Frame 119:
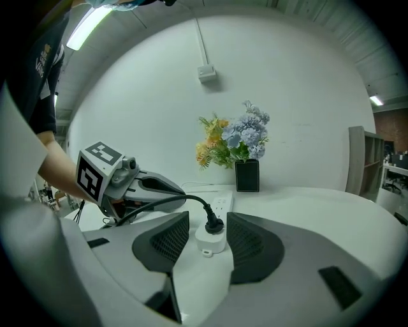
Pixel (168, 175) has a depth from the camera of 556 millimetres.
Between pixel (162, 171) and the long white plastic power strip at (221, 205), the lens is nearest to the long white plastic power strip at (221, 205).
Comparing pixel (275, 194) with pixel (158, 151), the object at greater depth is pixel (158, 151).
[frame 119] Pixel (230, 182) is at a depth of 486 millimetres.
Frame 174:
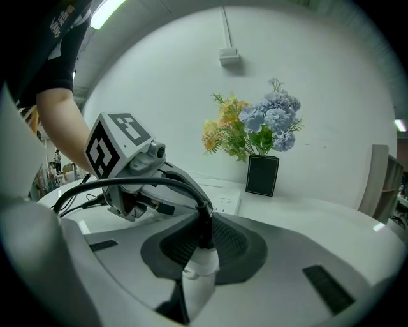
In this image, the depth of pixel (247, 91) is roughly 342 millimetres.
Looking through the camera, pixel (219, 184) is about 384 millimetres away.
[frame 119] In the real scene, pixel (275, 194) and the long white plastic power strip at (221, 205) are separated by 220 millimetres, point to point.
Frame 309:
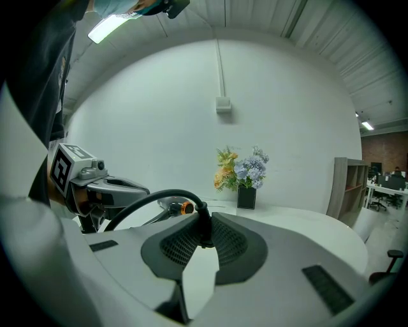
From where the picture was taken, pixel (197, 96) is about 585 millimetres away.
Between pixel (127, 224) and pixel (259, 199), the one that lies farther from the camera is pixel (259, 199).
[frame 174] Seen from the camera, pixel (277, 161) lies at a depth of 240 millimetres.
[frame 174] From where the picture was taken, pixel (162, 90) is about 466 millimetres away.
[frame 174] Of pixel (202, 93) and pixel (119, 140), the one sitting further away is pixel (202, 93).
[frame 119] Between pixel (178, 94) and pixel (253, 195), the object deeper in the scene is pixel (178, 94).
